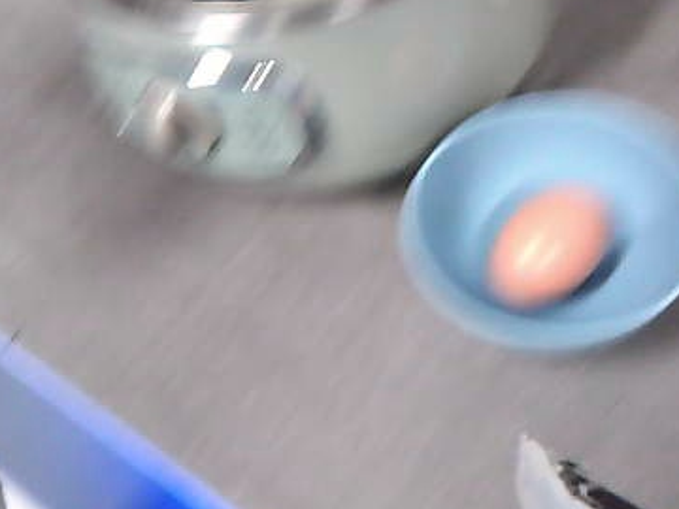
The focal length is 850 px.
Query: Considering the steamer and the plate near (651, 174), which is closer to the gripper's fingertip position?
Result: the steamer
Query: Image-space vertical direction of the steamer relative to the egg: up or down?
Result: up
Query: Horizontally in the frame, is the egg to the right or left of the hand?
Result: right
